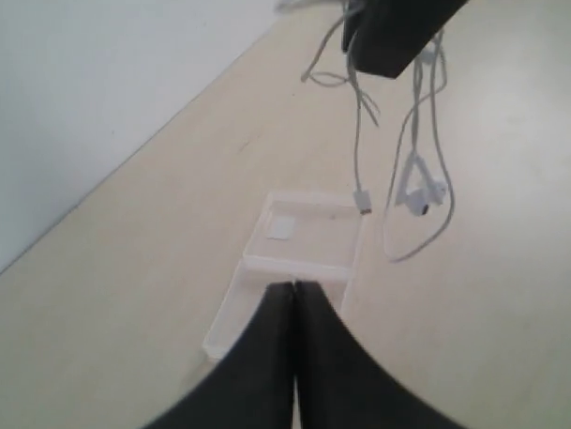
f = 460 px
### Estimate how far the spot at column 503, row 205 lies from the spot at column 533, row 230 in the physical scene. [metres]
About 0.037m, straight-line.

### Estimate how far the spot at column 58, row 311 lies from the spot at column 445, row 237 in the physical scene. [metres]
About 0.382m, straight-line.

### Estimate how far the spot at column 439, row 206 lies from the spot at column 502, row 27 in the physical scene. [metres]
About 0.374m, straight-line.

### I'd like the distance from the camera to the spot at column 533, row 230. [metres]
Somewhere near 0.426m.

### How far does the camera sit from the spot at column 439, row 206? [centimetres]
46.4cm.

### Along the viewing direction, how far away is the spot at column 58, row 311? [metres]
The camera is 0.464m from the spot at column 58, row 311.

